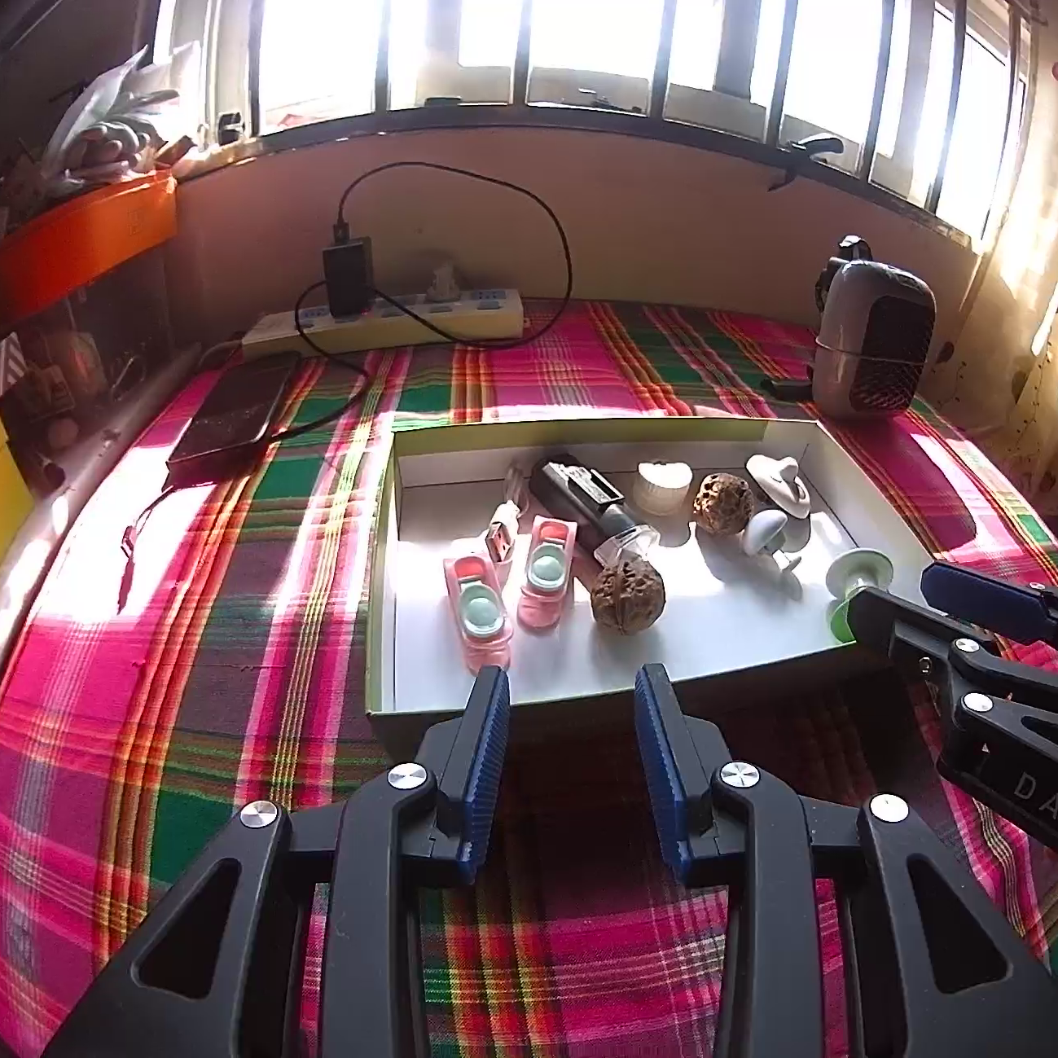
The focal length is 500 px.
For my lab report, what is the width of the walnut seen at (x=630, y=589) (centimetres)? No need to be exact. Number only. 3
Of the dark phone seen at (x=223, y=441) and the power strip seen at (x=480, y=313), which one is farther from the camera? power strip
What's the range from the camera to the walnut seen at (x=630, y=589) (centimetres)? No need to be exact. Number only. 18
